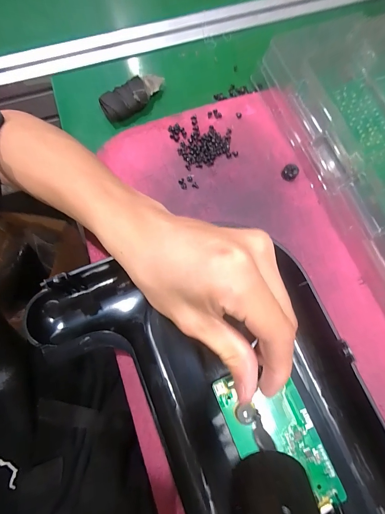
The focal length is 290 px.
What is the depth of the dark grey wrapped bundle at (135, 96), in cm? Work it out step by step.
Edges: (103, 113), (164, 79)
Physical size ≈ 7.3 cm
Size in the image = √((164 − 103)² + (113 − 79)²) = 70 px
Depth = focal length × physical size / size in the image = 290 × 7.3 / 70 = 30.2 cm
